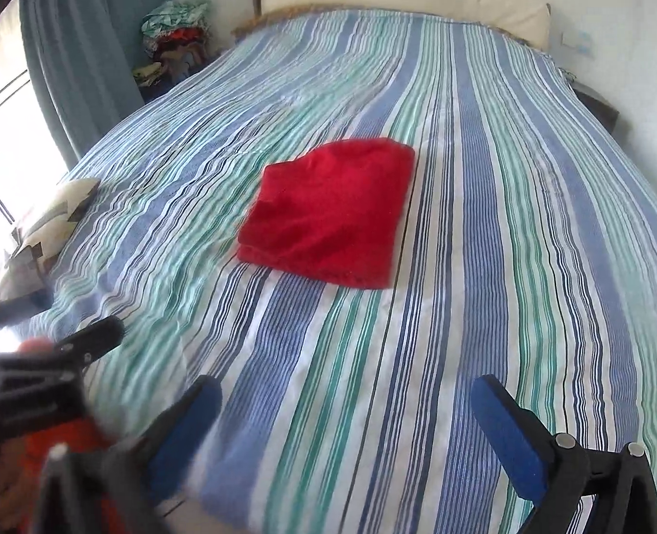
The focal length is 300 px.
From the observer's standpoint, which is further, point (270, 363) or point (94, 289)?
point (94, 289)

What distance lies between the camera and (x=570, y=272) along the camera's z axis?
0.959ft

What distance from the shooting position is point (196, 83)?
108.5 centimetres

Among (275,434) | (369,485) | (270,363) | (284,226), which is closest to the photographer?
(369,485)

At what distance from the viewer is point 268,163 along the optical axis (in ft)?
1.640

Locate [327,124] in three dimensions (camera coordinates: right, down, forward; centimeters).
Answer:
(-0.5, -29.6, 57.2)

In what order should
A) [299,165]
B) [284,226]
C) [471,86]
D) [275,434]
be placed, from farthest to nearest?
[471,86]
[299,165]
[284,226]
[275,434]

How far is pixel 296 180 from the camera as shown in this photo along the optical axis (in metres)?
0.397

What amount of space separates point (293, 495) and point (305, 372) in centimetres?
11.5

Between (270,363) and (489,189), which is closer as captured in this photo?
(270,363)

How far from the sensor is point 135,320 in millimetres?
328

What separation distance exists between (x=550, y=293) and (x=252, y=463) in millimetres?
364

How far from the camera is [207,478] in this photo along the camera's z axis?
0.675 feet

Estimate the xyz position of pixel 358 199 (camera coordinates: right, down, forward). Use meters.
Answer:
(0.035, -0.082, 0.354)

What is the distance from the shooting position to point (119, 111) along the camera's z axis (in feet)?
4.508

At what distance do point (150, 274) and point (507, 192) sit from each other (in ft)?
1.759

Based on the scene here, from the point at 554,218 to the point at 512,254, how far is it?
0.437ft

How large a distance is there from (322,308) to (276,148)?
0.360 meters

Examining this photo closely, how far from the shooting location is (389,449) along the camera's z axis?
8.25 inches

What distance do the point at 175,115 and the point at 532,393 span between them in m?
1.131

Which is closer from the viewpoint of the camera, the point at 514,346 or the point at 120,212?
the point at 514,346

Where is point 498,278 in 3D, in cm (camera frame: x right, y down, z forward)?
(19.0, 0.9, 29.8)

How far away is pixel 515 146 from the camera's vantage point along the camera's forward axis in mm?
470
